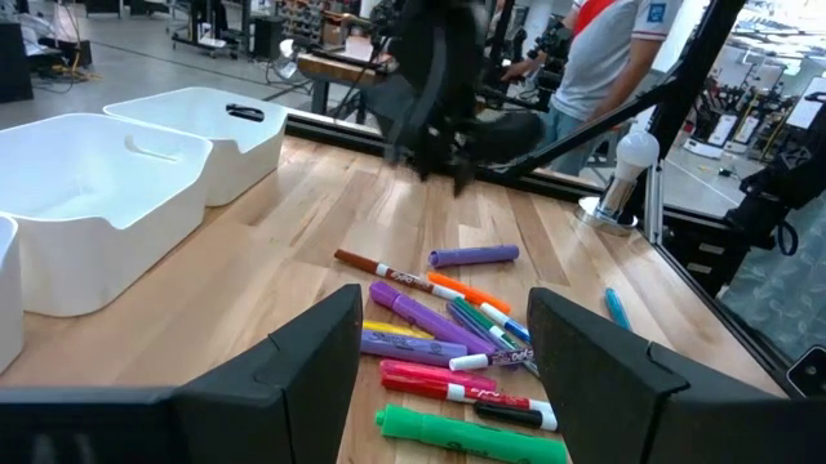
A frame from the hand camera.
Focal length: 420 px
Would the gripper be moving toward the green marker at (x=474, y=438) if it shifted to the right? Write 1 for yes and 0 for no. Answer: 1
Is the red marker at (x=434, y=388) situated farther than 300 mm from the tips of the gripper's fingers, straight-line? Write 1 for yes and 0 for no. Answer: 0
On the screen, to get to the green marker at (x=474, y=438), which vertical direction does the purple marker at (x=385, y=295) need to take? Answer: Down.
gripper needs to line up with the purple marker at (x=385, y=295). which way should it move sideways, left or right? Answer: Left.
